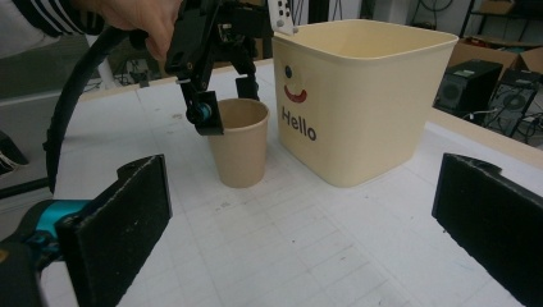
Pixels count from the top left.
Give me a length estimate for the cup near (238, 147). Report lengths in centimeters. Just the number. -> 10.1
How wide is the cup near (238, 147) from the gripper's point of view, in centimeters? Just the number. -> 5.8
